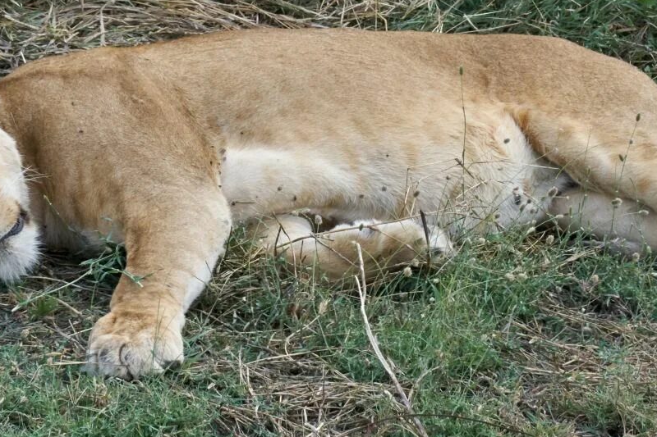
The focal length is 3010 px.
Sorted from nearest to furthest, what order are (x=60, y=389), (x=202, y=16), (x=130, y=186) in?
(x=60, y=389) < (x=130, y=186) < (x=202, y=16)

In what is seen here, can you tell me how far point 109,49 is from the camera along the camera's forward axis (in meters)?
10.0

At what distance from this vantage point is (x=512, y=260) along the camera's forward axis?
9234 millimetres

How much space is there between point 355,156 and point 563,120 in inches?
30.4

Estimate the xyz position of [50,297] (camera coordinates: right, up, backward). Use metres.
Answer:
(-0.79, -0.22, -8.53)

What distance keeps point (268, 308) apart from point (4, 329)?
77cm

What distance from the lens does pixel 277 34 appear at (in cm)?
1025

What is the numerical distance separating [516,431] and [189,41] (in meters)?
3.07

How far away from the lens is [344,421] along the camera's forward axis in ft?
24.6

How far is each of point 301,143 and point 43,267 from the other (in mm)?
1037

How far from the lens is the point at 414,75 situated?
1012 cm

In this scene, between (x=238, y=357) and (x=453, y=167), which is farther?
(x=453, y=167)

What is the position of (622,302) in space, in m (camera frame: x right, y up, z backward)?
(0.89, -0.26, -9.12)

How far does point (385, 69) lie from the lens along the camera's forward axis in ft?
33.1

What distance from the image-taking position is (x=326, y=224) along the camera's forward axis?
9.79 m

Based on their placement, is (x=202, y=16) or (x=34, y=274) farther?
(x=202, y=16)

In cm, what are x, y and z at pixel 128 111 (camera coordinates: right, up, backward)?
(-61, 33, -920)

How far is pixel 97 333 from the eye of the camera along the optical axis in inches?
312

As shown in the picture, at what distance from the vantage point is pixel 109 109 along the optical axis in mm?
9187

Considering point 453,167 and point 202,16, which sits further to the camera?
point 202,16

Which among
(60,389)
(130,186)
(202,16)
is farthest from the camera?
(202,16)

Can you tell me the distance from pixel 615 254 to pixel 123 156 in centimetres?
176

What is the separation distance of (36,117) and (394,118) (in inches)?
49.8
